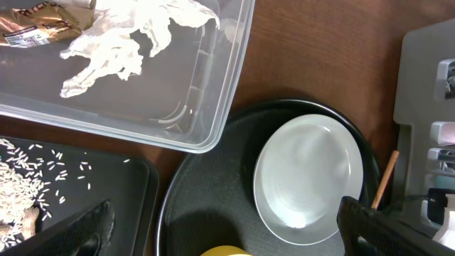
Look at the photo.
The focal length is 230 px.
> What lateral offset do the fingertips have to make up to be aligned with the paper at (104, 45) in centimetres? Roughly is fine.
Left 12 centimetres
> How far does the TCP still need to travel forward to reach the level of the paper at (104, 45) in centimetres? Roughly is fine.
17 centimetres
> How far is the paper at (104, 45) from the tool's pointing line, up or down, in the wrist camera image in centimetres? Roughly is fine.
Up 5 centimetres
